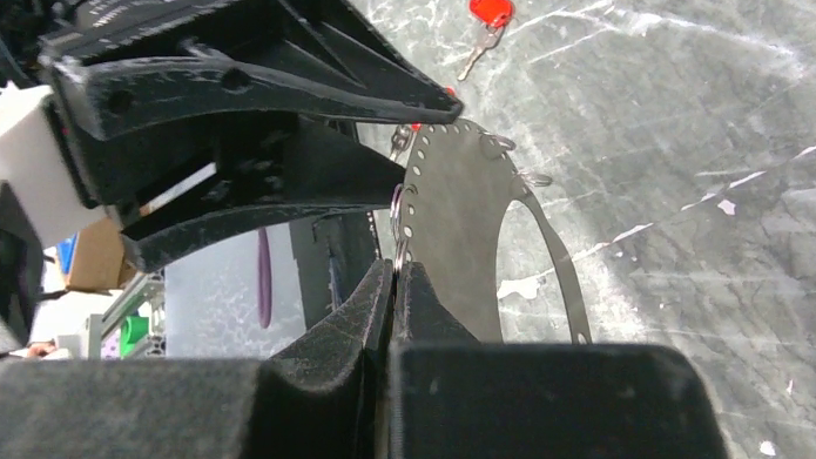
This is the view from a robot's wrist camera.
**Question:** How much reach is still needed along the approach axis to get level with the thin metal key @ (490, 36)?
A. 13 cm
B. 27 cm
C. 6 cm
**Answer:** B

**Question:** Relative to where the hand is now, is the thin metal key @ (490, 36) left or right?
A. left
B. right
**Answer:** B

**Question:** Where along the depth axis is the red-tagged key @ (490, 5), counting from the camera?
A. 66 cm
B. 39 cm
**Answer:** B

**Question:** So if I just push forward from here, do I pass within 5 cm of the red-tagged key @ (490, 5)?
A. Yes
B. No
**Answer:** B

